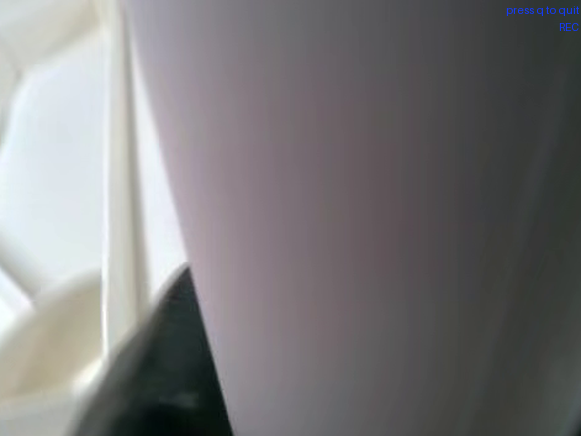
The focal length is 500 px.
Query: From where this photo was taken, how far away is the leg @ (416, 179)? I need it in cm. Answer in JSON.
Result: {"estimate_cm": 4.4}
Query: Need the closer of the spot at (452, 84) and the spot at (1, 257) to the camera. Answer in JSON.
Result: {"estimate": "spot at (452, 84)"}
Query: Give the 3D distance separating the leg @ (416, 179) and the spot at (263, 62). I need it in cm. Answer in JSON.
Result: {"estimate_cm": 1.7}
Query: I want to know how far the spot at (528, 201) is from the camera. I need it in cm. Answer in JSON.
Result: {"estimate_cm": 4.5}
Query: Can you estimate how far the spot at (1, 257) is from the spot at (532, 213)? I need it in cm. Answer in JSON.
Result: {"estimate_cm": 17.0}
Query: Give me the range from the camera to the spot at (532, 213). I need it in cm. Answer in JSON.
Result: {"estimate_cm": 4.6}
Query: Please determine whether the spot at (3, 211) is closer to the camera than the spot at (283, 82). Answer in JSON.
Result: {"estimate": false}
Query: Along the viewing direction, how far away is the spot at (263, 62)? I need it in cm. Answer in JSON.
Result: {"estimate_cm": 4.2}
